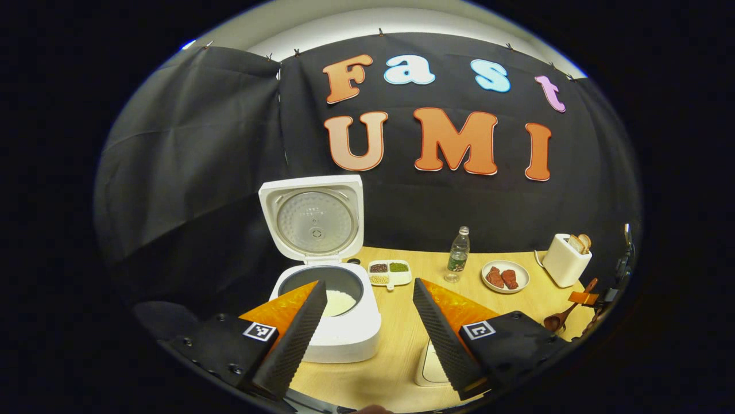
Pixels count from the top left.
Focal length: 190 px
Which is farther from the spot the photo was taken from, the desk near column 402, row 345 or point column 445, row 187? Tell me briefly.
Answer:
Point column 445, row 187, I'd say.
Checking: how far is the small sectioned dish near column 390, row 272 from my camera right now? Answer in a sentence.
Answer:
That's 63.7 cm.
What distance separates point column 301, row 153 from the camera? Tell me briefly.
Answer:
Looks like 91.8 cm.
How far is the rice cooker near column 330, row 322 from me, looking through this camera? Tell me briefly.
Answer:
Depth: 25.0 cm.
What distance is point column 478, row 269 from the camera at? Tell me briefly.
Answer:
Estimated at 59.6 cm.
